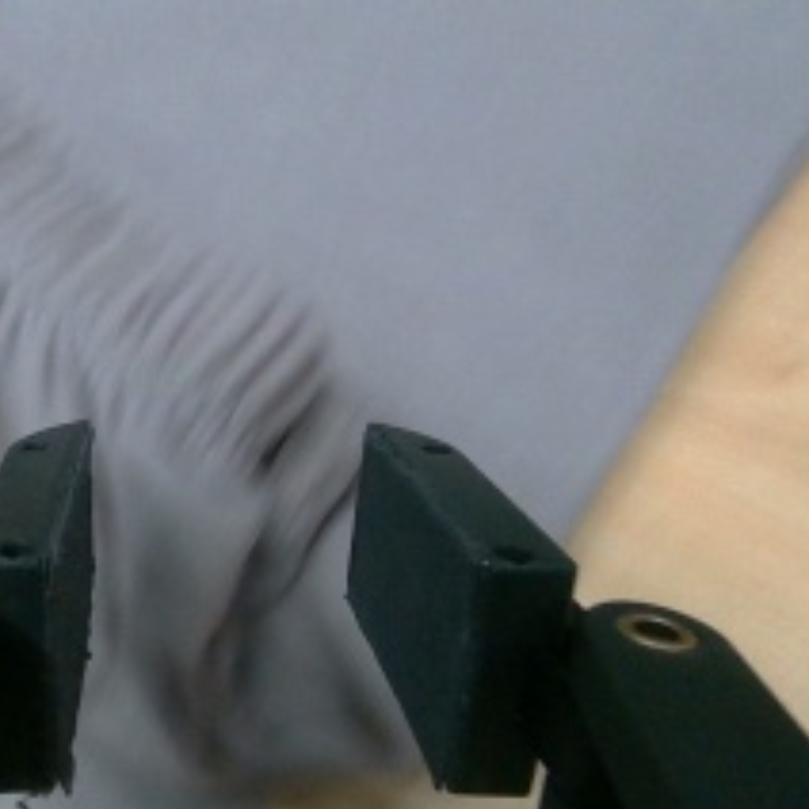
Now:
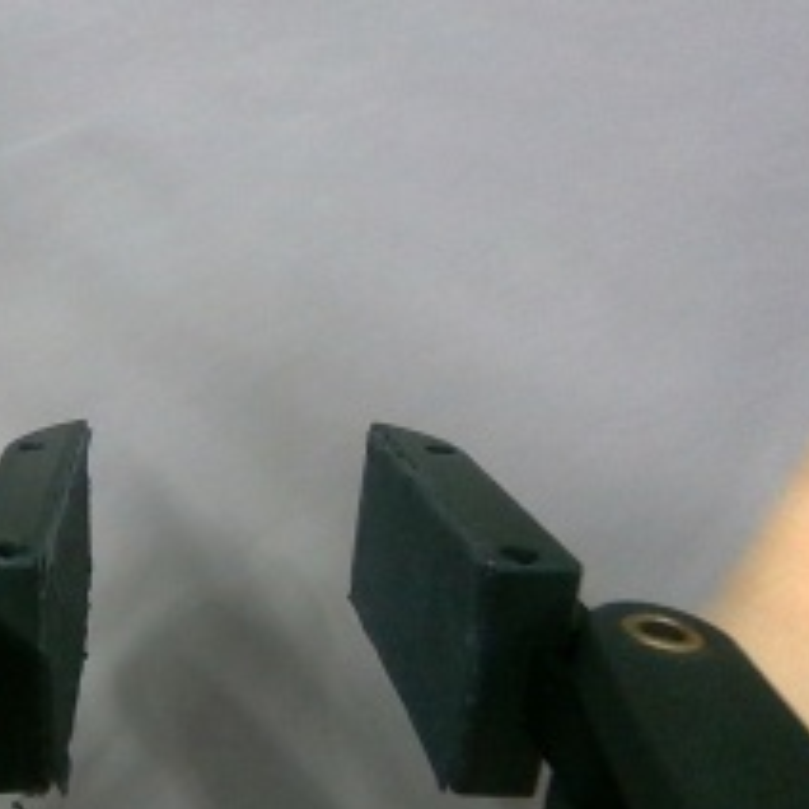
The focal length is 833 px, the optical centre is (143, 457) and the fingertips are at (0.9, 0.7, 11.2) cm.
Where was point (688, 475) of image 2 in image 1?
[565, 428]
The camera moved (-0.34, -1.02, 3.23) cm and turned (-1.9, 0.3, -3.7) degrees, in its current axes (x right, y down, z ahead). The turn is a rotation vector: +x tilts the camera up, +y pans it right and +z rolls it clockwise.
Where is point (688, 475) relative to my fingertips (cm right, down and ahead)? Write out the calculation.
In image 1: (565, 428)
Lens distortion: small
Without the rotation = (565, 428) rotated by (1.9, -0.3, 3.7) degrees = (562, 428)
Shift in x = 562 − 688 = -126 px
Pixels from centre = 562 − 143 = 419 px
Depth = (focal length × move right − pixels from centre × move ahead) / shift = (833 × (-0.34) − 419 × 3.23) / (-126) = (-283.22 − 1353.37) / (-126) = -1636.59 / (-126) = 13.0 cm
Right of the camera = (x − centre x) × depth / focal length = (688 − 143) × 13.0 / 833 = 8.5 cm
Down from the camera = (y − centre y) × depth / focal length = (475 − 457) × 13.0 / 833 = 0.3 cm
From the fingertips = (right, down, depth) − fingertips = (8.5, 0.3, 13.0) − (0.9, 0.7, 11.2) = (7.6, -0.4, 1.8) cm
Between the fingers? no
